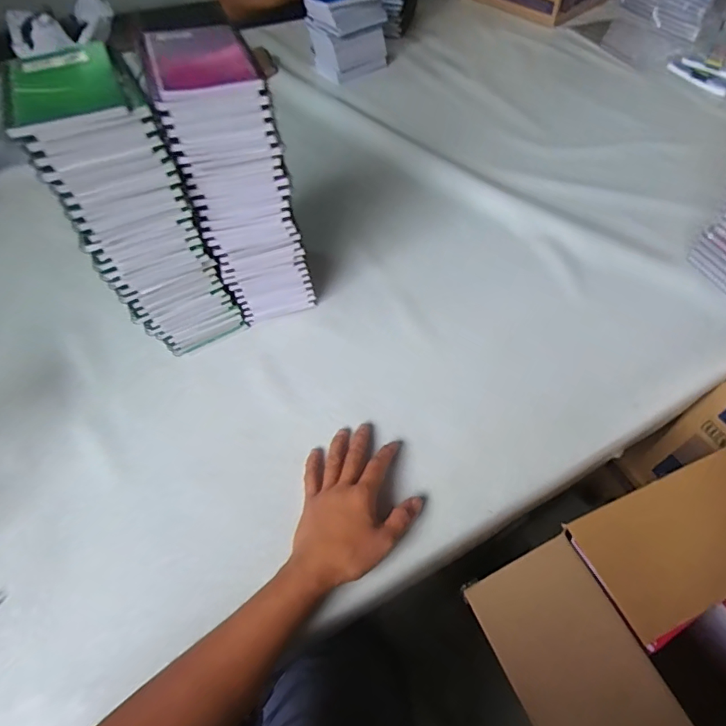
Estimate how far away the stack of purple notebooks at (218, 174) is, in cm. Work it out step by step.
Edges: (187, 30), (282, 316)
Actual size ≈ 33.7 cm
Size in the image = √((282 - 187)² + (316 - 30)²) = 301 px
Focal length ≈ 460 px
Distance = focal length · actual size / size in the image = 460 · 33.7 / 301 = 51.5 cm
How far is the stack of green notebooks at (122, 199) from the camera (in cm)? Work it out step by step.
Edges: (45, 54), (194, 349)
Actual size ≈ 34.6 cm
Size in the image = √((194 - 45)² + (349 - 54)²) = 330 px
Distance = focal length · actual size / size in the image = 460 · 34.6 / 330 = 48.2 cm
